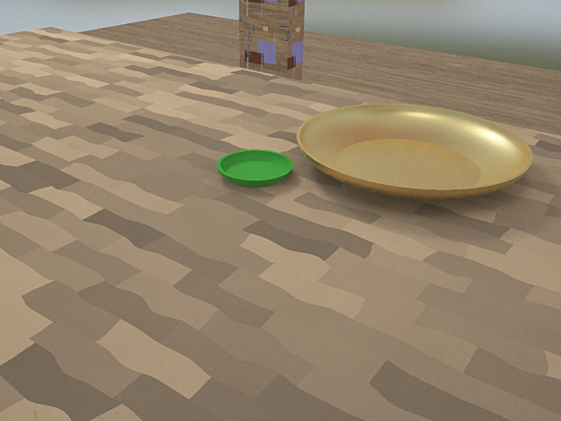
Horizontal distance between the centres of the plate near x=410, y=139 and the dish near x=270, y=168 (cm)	12.2
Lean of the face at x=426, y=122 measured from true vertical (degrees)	56
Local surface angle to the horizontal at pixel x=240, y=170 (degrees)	0
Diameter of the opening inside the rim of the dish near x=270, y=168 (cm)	5.3
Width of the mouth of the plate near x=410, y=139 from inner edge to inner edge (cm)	17.4
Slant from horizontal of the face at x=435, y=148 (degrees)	1
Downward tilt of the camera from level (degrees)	28
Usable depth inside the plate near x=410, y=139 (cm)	2.2
